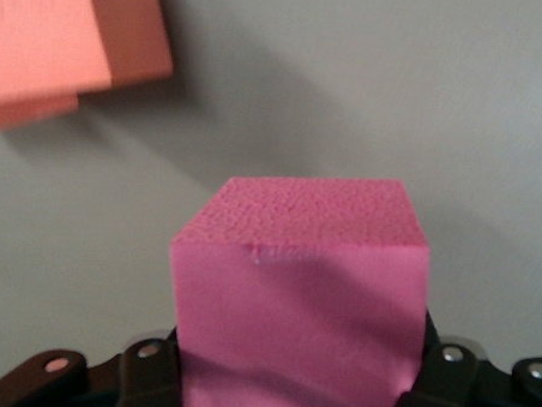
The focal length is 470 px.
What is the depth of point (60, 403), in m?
0.099
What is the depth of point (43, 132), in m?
0.266
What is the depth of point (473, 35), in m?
0.230
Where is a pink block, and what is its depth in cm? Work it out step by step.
Location: (299, 274)
Endpoints: (176, 303), (425, 303)
Size in the image = 425 - 176 = 249 px
Physical size ≈ 5.9 cm
Distance from the camera = focal length * physical size / size in the image = 470 * 5.9 / 249 = 11.1 cm
